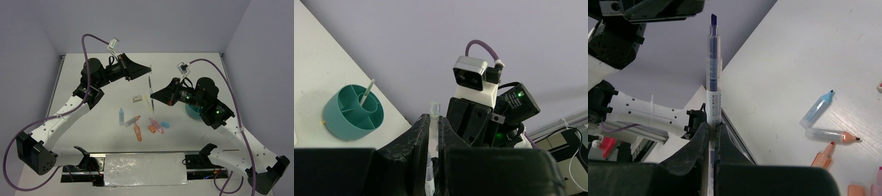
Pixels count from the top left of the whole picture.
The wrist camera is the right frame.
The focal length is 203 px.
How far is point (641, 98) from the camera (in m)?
0.795
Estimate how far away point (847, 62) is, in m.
0.450
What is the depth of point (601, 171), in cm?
3.3
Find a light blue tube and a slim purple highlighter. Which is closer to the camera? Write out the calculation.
Light blue tube: pixel (817, 108), depth ≈ 44.9 cm
Slim purple highlighter: pixel (714, 83), depth ≈ 13.0 cm
Comparison: 13.0 < 44.9
Closer to the camera: slim purple highlighter
